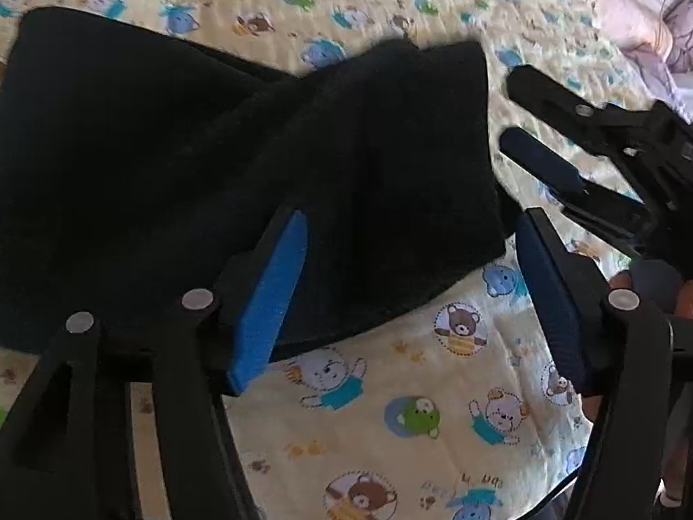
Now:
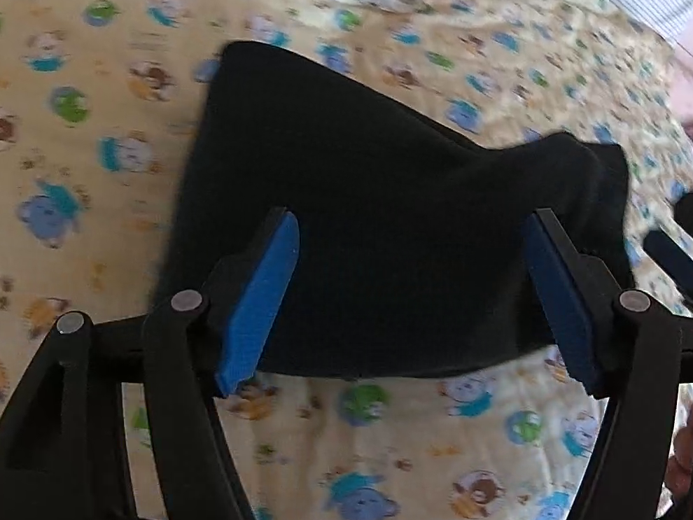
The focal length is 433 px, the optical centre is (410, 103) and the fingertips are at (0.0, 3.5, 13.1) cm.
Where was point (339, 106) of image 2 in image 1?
[132, 59]
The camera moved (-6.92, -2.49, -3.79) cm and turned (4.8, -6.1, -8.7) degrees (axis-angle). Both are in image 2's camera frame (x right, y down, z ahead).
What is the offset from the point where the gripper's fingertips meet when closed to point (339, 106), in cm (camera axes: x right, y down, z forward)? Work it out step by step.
Same point in image 1: (132, 59)
Lens distortion: too large to triangulate
Estimated depth ≈ 20.2 cm
Right of the camera = (x - centre x) × depth / focal length = (339 - 410) × 20.2 / 433 = -3.3 cm
Down from the camera = (y - centre y) × depth / focal length = (106 - 103) × 20.2 / 433 = 0.1 cm
From the fingertips = (right, down, depth) - fingertips = (-3.3, 0.1, 20.2) - (0.0, 3.5, 13.1) = (-3.3, -3.4, 7.1) cm
Between the fingers? no
